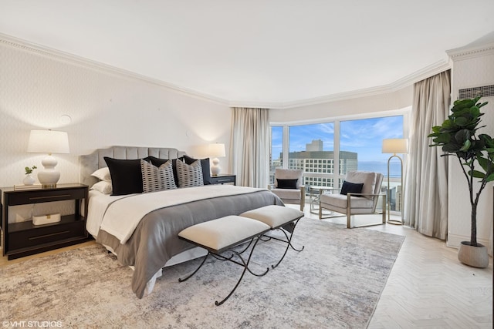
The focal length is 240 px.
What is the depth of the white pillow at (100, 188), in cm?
317.6
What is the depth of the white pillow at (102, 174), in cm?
338.2
